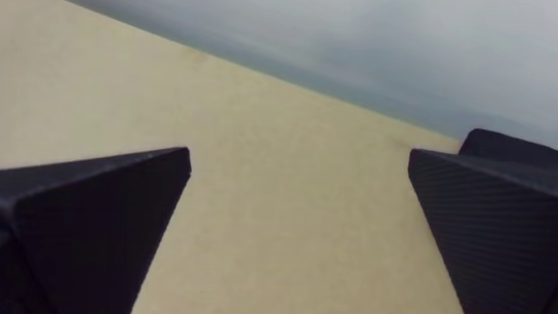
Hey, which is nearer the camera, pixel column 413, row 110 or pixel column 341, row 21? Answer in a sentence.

Depth-wise, of pixel column 413, row 110 and pixel column 341, row 21, the nearer is pixel column 341, row 21.

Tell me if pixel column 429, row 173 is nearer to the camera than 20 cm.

Yes.

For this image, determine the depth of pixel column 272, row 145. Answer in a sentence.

Pixel column 272, row 145 lies at roughly 40.8 cm from the camera.

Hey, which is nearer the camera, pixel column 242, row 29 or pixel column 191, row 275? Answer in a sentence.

Between pixel column 242, row 29 and pixel column 191, row 275, the one closer to the camera is pixel column 191, row 275.

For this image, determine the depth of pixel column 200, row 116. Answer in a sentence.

The depth of pixel column 200, row 116 is 41.9 cm.

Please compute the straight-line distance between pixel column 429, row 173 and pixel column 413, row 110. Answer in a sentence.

The distance from pixel column 429, row 173 to pixel column 413, row 110 is 52.7 cm.

